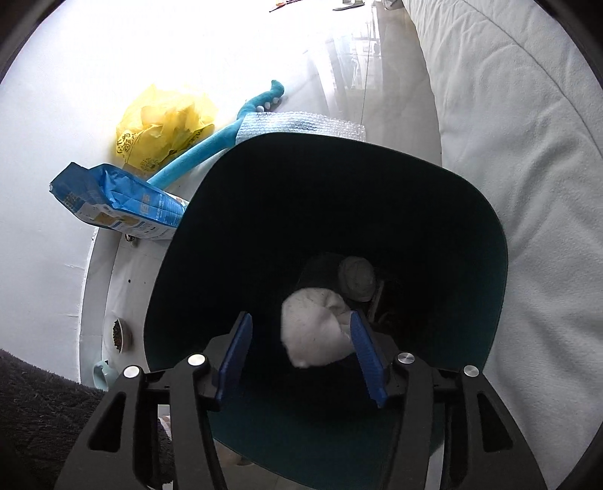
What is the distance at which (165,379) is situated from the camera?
0.208 feet

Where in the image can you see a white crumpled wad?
(313, 332)

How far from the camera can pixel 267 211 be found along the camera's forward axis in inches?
9.15

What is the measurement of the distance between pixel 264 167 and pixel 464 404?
194 mm

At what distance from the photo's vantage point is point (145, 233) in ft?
1.41

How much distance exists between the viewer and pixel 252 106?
0.52m

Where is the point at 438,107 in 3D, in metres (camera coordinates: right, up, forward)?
(0.177, 0.190, 0.217)

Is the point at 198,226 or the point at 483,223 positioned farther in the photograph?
the point at 198,226

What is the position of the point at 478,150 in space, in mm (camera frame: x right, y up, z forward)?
(132, 78, 122)

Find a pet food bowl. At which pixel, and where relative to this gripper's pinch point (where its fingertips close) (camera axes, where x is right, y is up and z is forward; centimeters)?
(119, 334), offset (-54.1, -20.1, 37.0)

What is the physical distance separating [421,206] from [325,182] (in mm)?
80

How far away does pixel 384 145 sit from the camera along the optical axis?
1.446 feet

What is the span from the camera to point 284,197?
219 millimetres

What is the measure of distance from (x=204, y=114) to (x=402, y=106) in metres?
0.54

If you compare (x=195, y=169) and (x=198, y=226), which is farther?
(x=195, y=169)

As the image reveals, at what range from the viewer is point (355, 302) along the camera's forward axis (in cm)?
34.9

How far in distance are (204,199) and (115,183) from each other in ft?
0.95

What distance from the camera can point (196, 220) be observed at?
0.548 ft

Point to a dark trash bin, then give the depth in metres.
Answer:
(471,241), 0.125 metres
